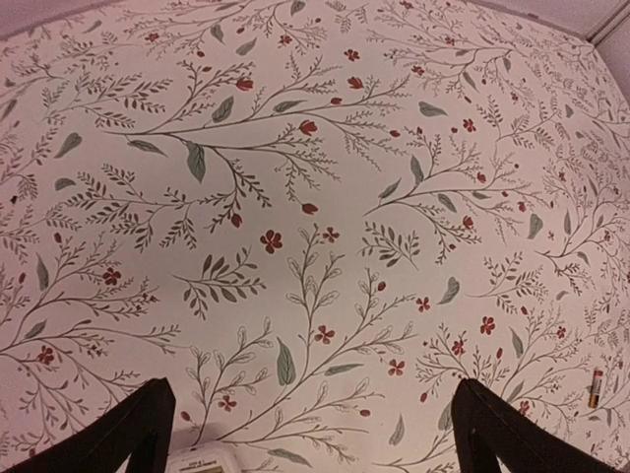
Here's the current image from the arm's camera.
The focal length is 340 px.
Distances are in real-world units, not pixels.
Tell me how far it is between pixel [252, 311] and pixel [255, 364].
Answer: 3.8 centimetres.
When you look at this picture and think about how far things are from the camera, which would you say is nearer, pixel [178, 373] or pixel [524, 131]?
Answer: Pixel [178, 373].
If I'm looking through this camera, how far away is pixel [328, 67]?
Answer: 30.5 centimetres.
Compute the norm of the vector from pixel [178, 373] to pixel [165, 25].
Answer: 34.2 centimetres.
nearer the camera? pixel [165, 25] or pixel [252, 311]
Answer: Pixel [252, 311].
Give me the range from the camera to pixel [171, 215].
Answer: 24.3 centimetres.
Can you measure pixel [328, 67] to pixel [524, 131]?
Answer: 23.8 centimetres.
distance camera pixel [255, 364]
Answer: 22.4 centimetres.
